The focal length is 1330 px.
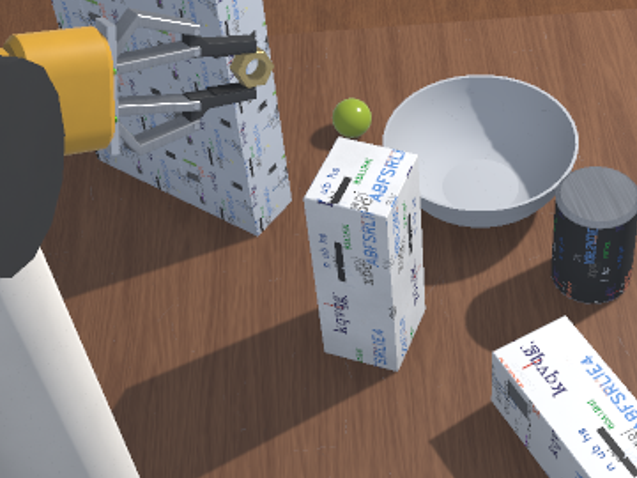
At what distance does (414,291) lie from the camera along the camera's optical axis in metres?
1.149

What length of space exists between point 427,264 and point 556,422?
0.840 ft

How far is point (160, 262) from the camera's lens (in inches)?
49.97

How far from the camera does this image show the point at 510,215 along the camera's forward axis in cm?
119.6

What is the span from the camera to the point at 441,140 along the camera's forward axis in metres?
1.321

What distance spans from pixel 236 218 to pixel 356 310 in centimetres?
21.4

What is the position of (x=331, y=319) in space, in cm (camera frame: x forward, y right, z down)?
(113.9, 1.2, 6.8)

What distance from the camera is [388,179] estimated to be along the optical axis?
40.89 inches

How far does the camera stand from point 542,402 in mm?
1040

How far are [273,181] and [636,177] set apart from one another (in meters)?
0.357

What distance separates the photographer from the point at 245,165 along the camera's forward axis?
3.966 feet

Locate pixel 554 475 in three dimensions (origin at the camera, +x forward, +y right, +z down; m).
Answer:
(1.060, 0.189, 0.190)

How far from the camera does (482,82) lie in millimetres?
1309
